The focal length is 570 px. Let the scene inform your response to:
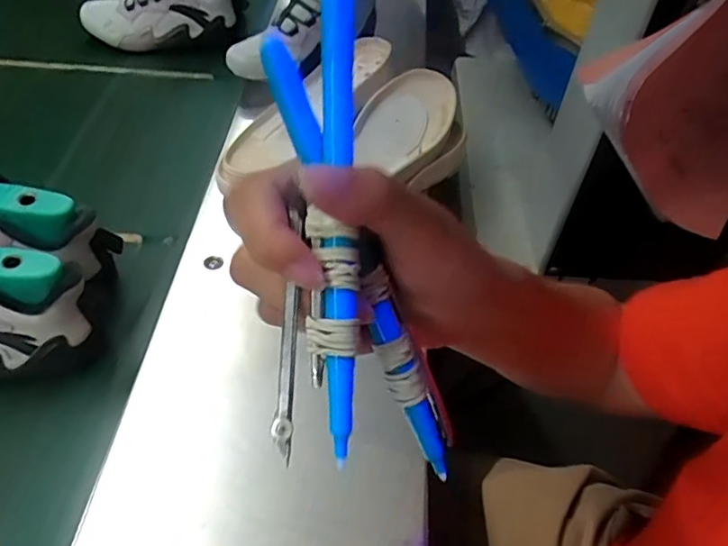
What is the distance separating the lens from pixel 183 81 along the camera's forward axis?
0.787 metres

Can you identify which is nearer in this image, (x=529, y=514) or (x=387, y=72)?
(x=529, y=514)

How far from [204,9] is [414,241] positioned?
2.260 ft

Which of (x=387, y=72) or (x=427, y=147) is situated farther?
(x=387, y=72)

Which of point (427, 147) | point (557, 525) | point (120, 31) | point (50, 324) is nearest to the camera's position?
point (50, 324)

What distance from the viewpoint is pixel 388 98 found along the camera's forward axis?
0.596 m

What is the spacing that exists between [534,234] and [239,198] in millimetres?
550

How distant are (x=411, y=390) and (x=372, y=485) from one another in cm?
21.6

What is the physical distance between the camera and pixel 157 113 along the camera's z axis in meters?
0.831

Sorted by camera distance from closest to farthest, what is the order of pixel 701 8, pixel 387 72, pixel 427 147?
pixel 701 8 → pixel 427 147 → pixel 387 72

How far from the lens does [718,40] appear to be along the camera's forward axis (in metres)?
0.378

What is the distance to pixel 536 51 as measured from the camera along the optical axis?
666 mm

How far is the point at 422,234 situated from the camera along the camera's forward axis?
0.190 meters

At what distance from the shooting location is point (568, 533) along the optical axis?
0.476 meters

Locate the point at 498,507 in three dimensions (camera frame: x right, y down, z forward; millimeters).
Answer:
(119, 207, 504)

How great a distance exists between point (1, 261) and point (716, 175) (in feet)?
1.798

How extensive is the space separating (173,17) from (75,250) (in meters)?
0.428

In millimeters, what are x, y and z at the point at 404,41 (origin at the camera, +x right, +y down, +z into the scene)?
(79, -444, 1101)

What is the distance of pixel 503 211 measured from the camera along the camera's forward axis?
0.667m

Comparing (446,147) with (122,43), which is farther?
(122,43)

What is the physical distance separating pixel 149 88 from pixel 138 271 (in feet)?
1.151

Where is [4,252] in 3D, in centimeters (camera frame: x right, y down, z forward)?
(-26.6, -1.5, 42.4)

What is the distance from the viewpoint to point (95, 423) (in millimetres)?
466
